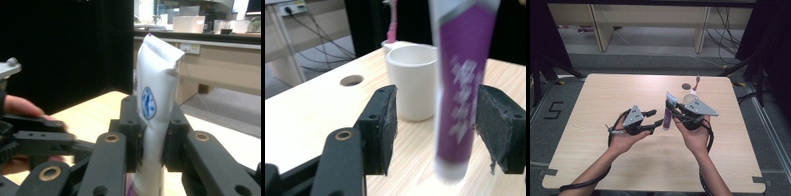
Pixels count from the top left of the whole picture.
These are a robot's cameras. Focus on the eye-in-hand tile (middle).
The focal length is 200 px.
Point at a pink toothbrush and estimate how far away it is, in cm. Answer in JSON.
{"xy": [393, 12], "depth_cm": 30.0}
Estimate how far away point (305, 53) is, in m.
2.129
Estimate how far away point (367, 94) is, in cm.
37.6
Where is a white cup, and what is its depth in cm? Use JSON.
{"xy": [412, 86], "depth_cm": 26.6}
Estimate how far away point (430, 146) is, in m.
0.263
